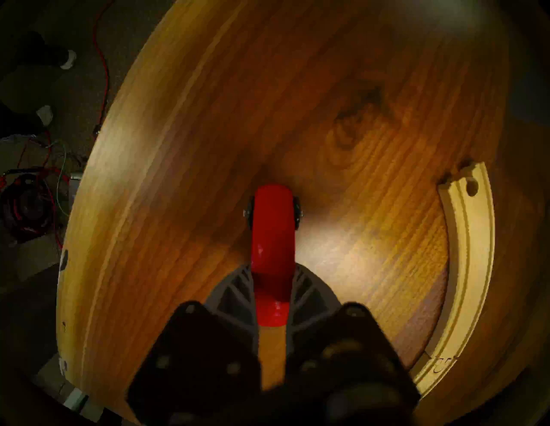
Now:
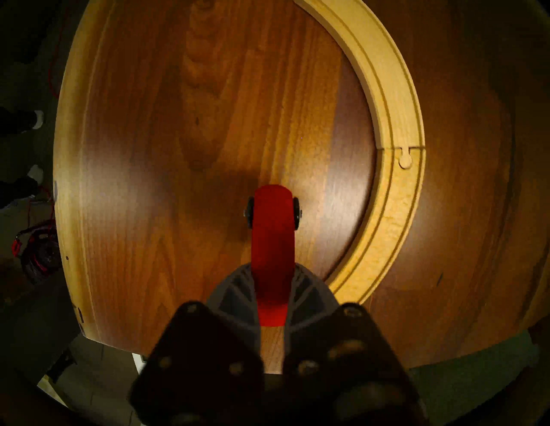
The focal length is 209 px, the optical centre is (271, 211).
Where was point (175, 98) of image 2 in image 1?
hidden
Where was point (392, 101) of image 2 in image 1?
[459, 322]
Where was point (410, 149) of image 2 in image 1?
[447, 358]
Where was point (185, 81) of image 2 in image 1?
hidden
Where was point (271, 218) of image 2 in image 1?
moved
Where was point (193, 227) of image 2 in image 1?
hidden
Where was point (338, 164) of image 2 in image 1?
hidden
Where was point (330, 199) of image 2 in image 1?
hidden
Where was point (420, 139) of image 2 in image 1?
[458, 351]
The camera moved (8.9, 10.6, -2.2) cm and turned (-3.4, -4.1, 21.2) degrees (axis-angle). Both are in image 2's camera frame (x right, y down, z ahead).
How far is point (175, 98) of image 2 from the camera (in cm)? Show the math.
In image 1: hidden, so can't triangulate
Depth ≈ 15.8 cm
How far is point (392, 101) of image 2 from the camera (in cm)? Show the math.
In image 1: (459, 322)
Lens distortion: too large to triangulate
Depth ≈ 14.9 cm
